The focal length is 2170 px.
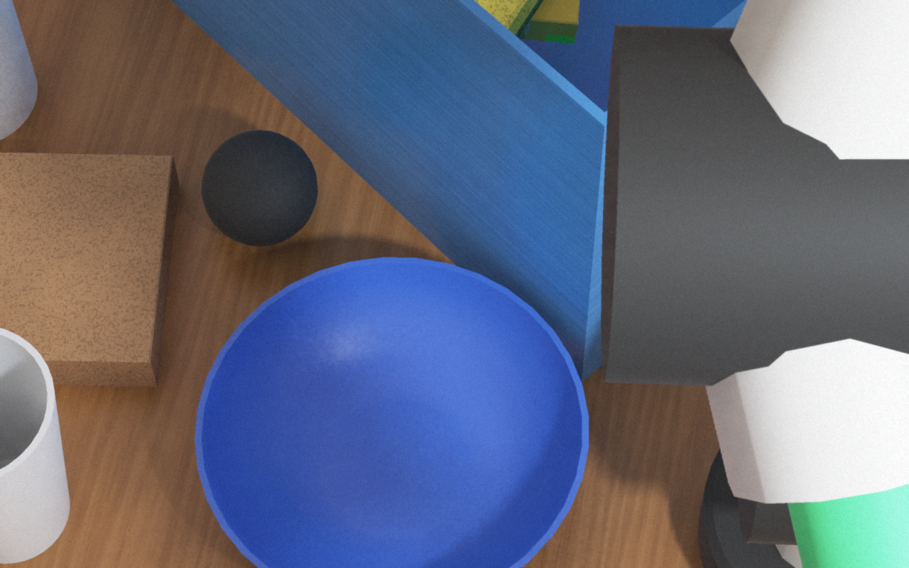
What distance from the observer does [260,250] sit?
3.521ft

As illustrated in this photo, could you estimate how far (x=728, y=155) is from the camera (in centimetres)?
53.2

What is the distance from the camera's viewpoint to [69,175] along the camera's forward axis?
1.064 m

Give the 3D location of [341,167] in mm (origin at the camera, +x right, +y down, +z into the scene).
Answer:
(-57, -59, 1097)

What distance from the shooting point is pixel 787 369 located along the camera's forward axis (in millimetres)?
550

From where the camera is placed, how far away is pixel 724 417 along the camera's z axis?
0.573 metres

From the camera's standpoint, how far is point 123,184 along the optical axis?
1061 mm

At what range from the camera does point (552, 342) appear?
0.994 m

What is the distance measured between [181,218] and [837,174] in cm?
59.8

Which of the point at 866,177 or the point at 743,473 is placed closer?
the point at 866,177

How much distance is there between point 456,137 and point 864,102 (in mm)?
453

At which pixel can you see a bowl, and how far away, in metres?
(392, 423), 1.021 metres

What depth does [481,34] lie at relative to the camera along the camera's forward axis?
879 millimetres

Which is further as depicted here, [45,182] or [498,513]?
[45,182]

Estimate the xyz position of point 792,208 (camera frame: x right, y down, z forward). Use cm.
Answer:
(8.3, -1.9, 53.0)

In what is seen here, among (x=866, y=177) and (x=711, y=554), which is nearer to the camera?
(x=866, y=177)

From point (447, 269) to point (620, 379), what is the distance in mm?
444

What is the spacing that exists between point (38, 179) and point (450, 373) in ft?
0.739
